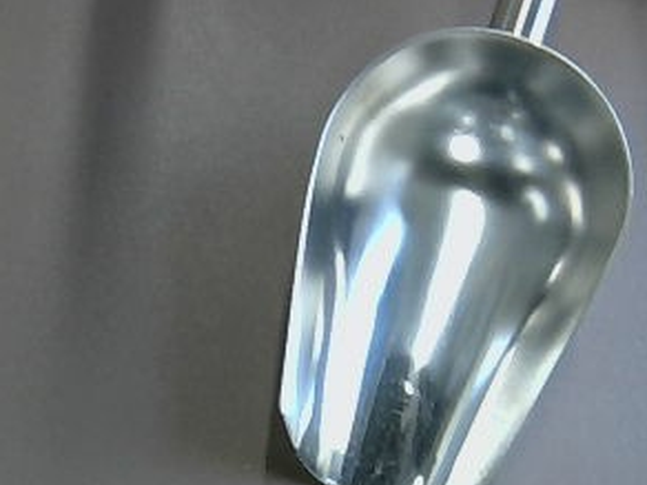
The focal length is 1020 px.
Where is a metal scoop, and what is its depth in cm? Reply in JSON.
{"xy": [473, 169], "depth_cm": 32.7}
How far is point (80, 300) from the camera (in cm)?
33.2
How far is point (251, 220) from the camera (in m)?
0.345
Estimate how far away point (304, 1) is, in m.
0.368
